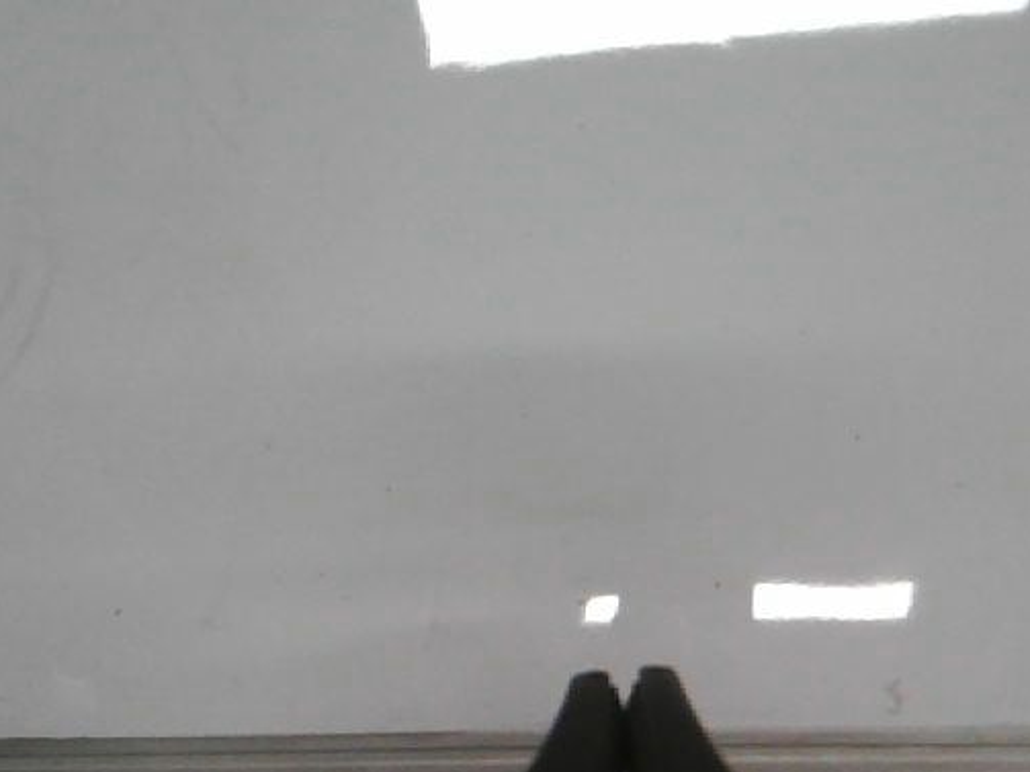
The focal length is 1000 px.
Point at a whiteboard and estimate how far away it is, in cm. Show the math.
Position in the image: (576, 369)
Edges: (614, 58), (614, 672)
Apparent size = 672 − 58 = 614 px
Physical size ≈ 10.4 cm
Depth = focal length × physical size ÷ apparent size = 1000 × 10.4 ÷ 614 = 16.9 cm
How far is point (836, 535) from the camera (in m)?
0.165
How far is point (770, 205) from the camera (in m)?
0.170
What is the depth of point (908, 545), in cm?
16.5
